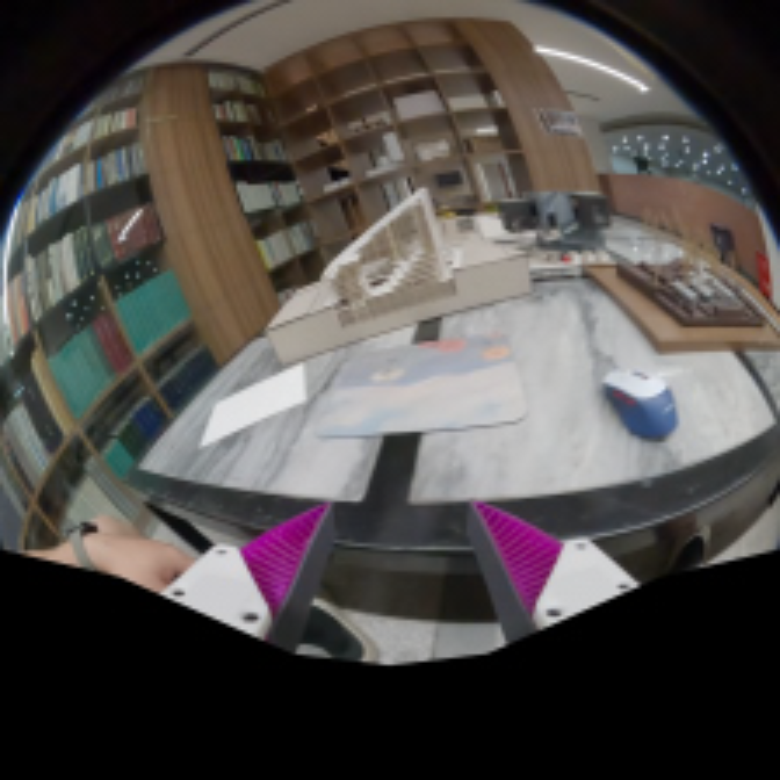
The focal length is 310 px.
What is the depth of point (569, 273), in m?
0.626
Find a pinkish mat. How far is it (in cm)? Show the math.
Position in the image: (419, 388)
Edges: (325, 399), (516, 377)
Span in pixels = sqrt((516 - 325)^2 + (399 - 377)^2) = 192 px
Actual span: about 26.5 cm
Distance = focal length * actual span / span in pixels = 310 * 26.5 / 192 = 42.8 cm
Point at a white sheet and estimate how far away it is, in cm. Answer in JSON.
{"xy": [255, 409], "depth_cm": 48.2}
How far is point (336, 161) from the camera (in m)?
2.711
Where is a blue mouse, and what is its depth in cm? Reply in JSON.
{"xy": [642, 405], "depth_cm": 21.2}
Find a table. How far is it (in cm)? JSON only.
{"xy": [562, 416], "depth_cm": 28.1}
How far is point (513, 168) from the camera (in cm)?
247.5
